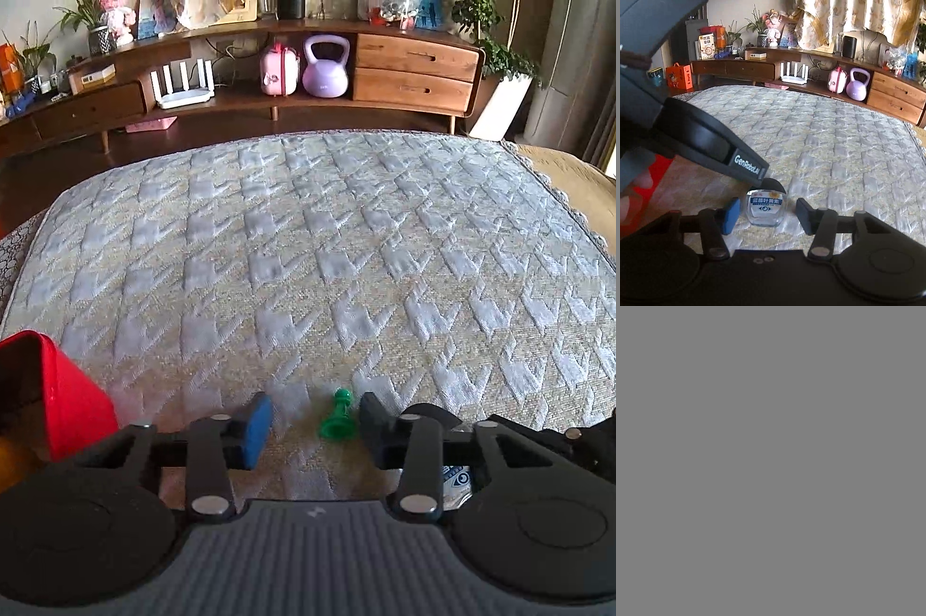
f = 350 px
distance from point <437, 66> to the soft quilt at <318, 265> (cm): 135.6
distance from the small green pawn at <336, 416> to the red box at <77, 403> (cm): 11.5
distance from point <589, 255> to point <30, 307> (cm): 46.0
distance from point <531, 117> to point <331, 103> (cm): 100.2
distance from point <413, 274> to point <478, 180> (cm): 16.1
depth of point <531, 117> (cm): 128.9
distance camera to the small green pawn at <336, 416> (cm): 15.6
